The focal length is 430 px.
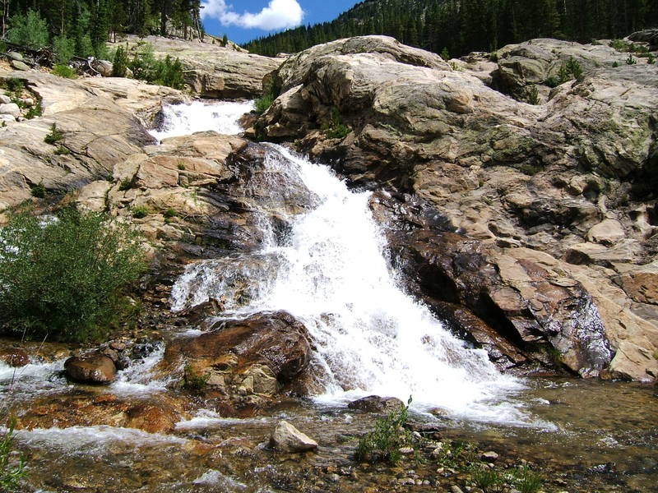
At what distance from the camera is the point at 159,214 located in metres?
15.7

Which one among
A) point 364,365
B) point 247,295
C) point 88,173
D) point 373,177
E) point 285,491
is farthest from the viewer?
point 373,177

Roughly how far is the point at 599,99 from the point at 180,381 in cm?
2289

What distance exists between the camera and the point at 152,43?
49.5 metres

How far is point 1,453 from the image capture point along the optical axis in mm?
3900

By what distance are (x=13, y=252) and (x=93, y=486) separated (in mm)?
7839

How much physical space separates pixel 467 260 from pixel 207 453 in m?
11.4

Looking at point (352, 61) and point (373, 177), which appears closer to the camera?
point (373, 177)

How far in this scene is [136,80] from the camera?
32.0m

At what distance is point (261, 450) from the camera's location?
5.96m

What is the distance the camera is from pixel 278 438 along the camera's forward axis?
5.99 m

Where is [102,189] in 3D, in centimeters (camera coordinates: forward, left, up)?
(1666, 878, 222)

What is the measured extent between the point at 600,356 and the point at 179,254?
1334cm

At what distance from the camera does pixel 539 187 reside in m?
19.2

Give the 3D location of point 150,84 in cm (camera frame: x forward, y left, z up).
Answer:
(3130, 1297, 1183)

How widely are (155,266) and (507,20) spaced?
53.1 metres

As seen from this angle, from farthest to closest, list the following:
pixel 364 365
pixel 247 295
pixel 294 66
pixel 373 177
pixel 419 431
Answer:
pixel 294 66, pixel 373 177, pixel 247 295, pixel 364 365, pixel 419 431

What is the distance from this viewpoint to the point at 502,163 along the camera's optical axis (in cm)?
2009

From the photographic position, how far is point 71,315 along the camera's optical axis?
1017 cm

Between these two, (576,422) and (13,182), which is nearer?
(576,422)

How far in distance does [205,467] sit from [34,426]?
9.47 ft

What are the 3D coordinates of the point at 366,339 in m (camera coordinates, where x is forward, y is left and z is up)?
(11.76, -1.02, -2.55)

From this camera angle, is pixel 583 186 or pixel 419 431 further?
pixel 583 186
